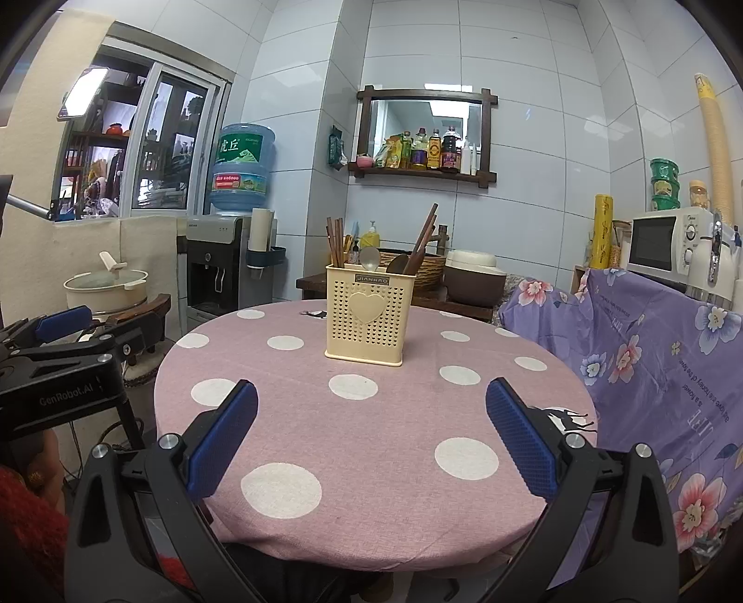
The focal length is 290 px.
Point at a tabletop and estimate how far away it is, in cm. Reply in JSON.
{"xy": [400, 418], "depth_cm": 33.2}
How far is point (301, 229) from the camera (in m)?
1.209
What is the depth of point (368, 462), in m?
0.251
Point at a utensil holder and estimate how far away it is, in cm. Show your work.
Position in the image: (365, 320)
Edge pixels: (326, 309), (407, 319)
Apparent span = √((407 − 326)² + (319 − 309)²) = 82 px
Actual span ≈ 13.2 cm
Distance from the camera = focal length × actual span ÷ apparent span = 290 × 13.2 ÷ 82 = 46.7 cm
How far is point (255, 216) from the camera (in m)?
1.010
